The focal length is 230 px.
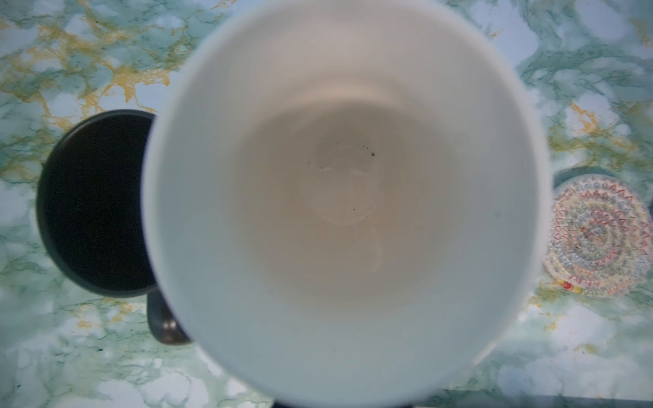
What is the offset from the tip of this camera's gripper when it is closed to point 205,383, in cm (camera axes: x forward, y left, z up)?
(11.4, 12.1, -11.4)

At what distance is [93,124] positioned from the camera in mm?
110

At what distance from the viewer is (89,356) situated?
20.9 cm

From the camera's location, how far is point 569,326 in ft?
0.69

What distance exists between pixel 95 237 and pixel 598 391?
406 millimetres

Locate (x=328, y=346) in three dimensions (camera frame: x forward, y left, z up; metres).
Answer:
(0.065, 0.003, -0.041)

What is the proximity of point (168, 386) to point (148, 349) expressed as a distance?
0.119 ft

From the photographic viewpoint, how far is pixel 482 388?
0.688 feet

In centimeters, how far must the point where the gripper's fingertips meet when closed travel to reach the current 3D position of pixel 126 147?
14.4

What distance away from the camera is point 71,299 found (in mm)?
210

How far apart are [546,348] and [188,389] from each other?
33.1 cm

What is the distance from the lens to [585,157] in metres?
0.22

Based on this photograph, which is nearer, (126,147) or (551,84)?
(126,147)

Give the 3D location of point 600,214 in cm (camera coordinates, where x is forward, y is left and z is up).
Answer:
(20.9, -24.0, -2.0)

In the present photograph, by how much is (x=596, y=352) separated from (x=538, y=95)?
231mm

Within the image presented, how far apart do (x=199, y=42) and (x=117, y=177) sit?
152mm

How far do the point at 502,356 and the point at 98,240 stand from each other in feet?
1.04

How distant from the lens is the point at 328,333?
6.9 centimetres

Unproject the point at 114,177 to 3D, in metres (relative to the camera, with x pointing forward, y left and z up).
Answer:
(0.132, 0.129, 0.007)

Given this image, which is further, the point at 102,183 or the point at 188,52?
the point at 188,52

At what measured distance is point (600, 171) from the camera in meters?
0.22

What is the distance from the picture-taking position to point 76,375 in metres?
0.21

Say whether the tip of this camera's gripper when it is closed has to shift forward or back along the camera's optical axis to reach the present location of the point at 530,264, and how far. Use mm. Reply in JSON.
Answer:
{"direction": "back", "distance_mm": 47}

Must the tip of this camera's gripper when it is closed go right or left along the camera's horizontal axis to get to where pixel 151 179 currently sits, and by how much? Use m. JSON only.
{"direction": "left", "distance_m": 0.040}
